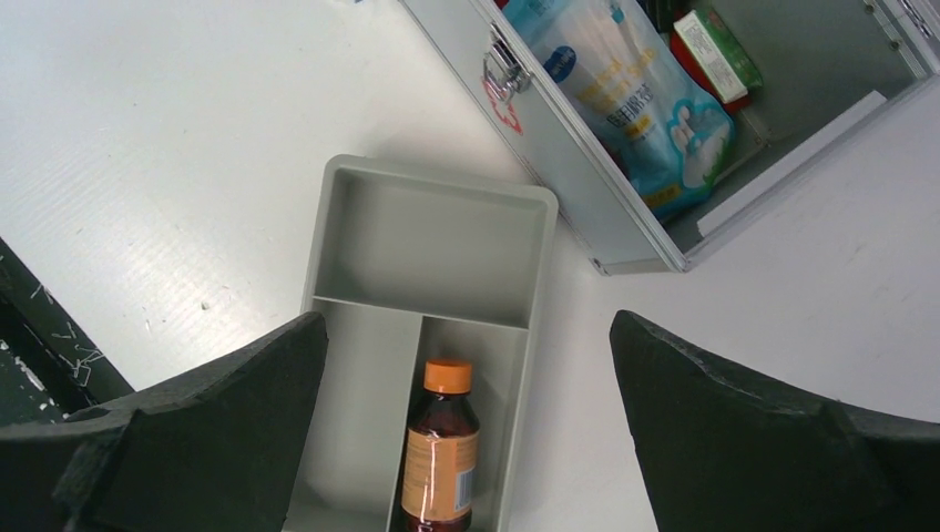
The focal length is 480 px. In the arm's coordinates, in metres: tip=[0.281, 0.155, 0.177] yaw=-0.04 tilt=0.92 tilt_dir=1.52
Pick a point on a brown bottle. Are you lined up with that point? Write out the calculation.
Brown bottle: pixel (441, 418)
Where the gripper would land if it went straight down: (466, 299)
Gap right in the image ≈ -0.014 m
Gap up in the image ≈ -0.069 m
Image right, in the arm's axes = (cos(yaw), sin(yaw)) = (cos(-0.04), sin(-0.04)) = (0.999, -0.040)
Image up, in the arm's axes = (-sin(yaw), cos(yaw)) = (0.040, 0.999)
Move = gap right · image right + gap up · image up = -0.014 · (0.999, -0.040) + (-0.069) · (0.040, 0.999) = (-0.017, -0.068) m
Target = tip + move = (0.281, 0.155) + (-0.017, -0.068) = (0.264, 0.087) m
Length of the move = √((-0.017)² + (-0.068)²) = 0.070 m
Lined up (within 0.02 m)? 0.070 ≥ 0.02, so no
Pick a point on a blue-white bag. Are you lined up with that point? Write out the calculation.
Blue-white bag: pixel (661, 124)
Where the gripper would land if it went straight down: (466, 299)
Gap right in the image ≈ 0.113 m
Gap up in the image ≈ 0.103 m
Image right, in the arm's axes = (cos(yaw), sin(yaw)) = (cos(-0.04), sin(-0.04)) = (0.999, -0.040)
Image up, in the arm's axes = (-sin(yaw), cos(yaw)) = (0.040, 0.999)
Move = gap right · image right + gap up · image up = 0.113 · (0.999, -0.040) + 0.103 · (0.040, 0.999) = (0.117, 0.098) m
Target = tip + move = (0.281, 0.155) + (0.117, 0.098) = (0.398, 0.253) m
Length of the move = √(0.117² + 0.098²) = 0.153 m
Lined up (within 0.02 m)? 0.153 ≥ 0.02, so no
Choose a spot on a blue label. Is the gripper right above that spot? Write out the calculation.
Blue label: pixel (565, 61)
Where the gripper would land if it went straight down: (466, 299)
Gap right in the image ≈ 0.056 m
Gap up in the image ≈ 0.135 m
Image right, in the arm's axes = (cos(yaw), sin(yaw)) = (cos(-0.04), sin(-0.04)) = (0.999, -0.040)
Image up, in the arm's axes = (-sin(yaw), cos(yaw)) = (0.040, 0.999)
Move = gap right · image right + gap up · image up = 0.056 · (0.999, -0.040) + 0.135 · (0.040, 0.999) = (0.061, 0.133) m
Target = tip + move = (0.281, 0.155) + (0.061, 0.133) = (0.342, 0.288) m
Length of the move = √(0.061² + 0.133²) = 0.146 m
Lined up (within 0.02 m)? 0.146 ≥ 0.02, so no
